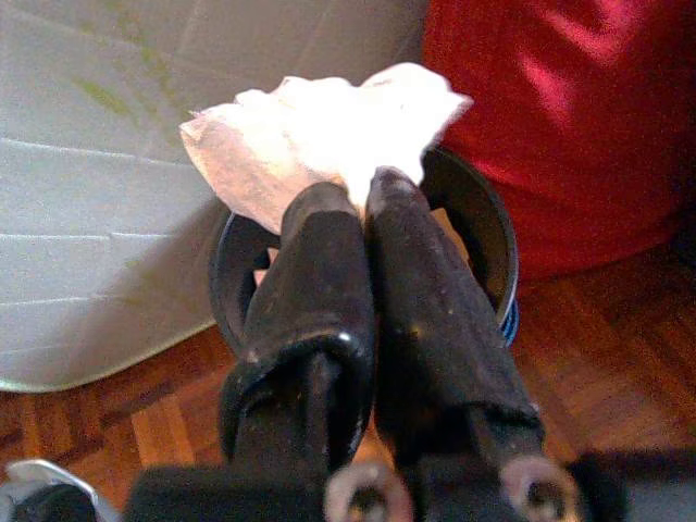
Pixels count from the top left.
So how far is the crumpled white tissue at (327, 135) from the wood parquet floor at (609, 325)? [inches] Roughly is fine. It's about 26 in.
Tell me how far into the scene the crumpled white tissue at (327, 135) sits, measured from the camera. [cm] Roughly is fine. The crumpled white tissue at (327, 135) sits about 10 cm away.
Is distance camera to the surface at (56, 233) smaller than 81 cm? Yes
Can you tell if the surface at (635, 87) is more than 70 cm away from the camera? No
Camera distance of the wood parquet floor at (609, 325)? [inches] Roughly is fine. I'd estimate 24 in.
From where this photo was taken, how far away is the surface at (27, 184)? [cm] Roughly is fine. The depth is 40 cm.
